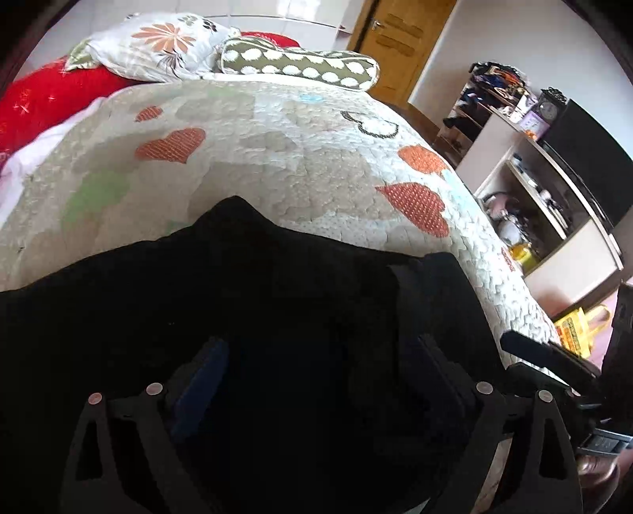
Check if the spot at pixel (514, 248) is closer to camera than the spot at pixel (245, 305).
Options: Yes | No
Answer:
No
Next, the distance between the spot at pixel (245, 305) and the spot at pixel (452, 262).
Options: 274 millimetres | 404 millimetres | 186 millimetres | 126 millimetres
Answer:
186 millimetres
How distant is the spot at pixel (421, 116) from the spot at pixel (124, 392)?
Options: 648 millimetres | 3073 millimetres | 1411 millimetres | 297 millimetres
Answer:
3073 millimetres
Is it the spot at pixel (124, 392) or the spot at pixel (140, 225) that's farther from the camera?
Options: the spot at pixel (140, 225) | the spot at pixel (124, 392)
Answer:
the spot at pixel (140, 225)
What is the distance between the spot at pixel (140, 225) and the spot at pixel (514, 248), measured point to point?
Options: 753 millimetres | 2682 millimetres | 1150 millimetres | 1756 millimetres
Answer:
1756 millimetres
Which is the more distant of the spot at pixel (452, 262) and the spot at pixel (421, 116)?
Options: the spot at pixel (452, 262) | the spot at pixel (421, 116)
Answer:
the spot at pixel (421, 116)
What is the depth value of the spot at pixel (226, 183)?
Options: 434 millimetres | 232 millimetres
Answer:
232 millimetres
